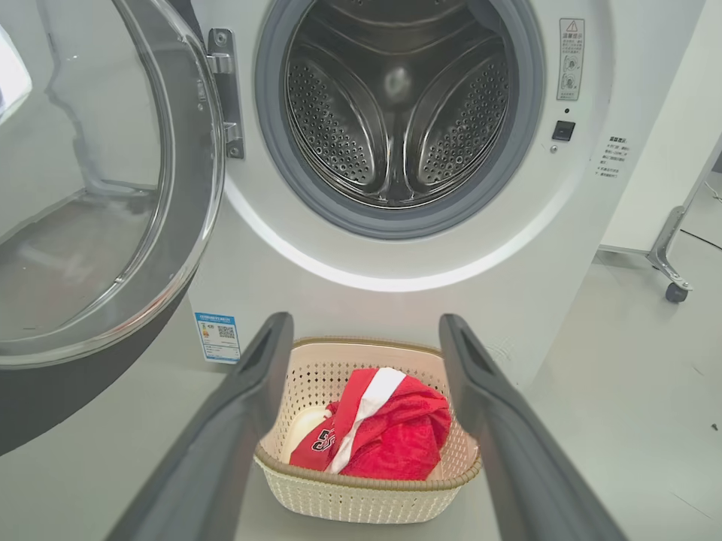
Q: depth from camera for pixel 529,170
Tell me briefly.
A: Approximately 45.3 centimetres.
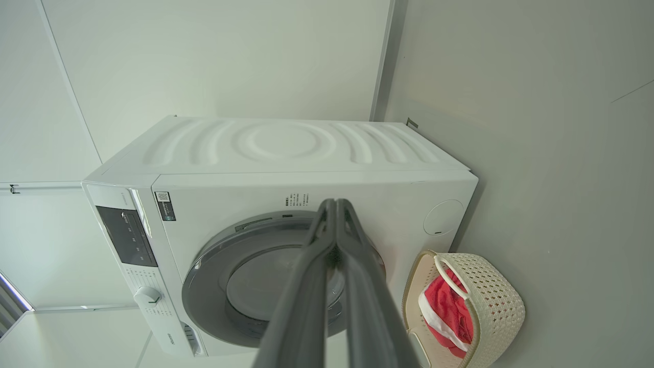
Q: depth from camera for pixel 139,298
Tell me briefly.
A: Approximately 57.3 centimetres.
